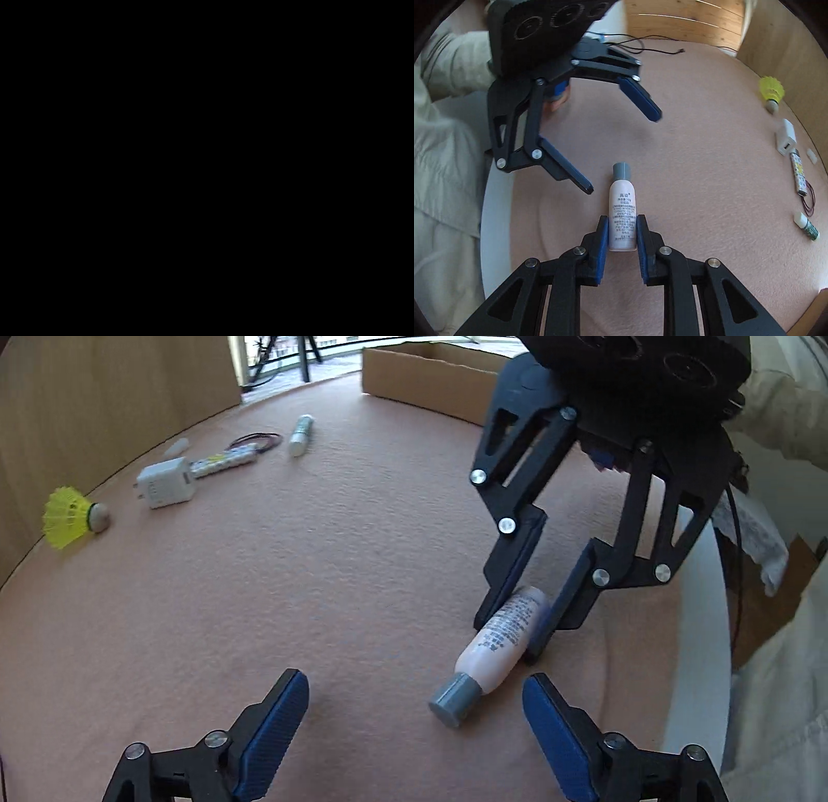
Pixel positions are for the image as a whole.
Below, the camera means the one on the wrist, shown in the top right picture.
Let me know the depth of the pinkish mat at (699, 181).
13.6 cm
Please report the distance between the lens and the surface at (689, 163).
14.5 cm
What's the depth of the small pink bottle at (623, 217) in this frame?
10.6 cm
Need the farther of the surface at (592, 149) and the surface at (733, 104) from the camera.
the surface at (733, 104)
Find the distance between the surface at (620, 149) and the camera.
15.8 cm
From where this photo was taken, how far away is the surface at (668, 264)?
6.6 cm
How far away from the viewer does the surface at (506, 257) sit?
11.5 cm
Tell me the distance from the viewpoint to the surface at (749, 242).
10.4 cm
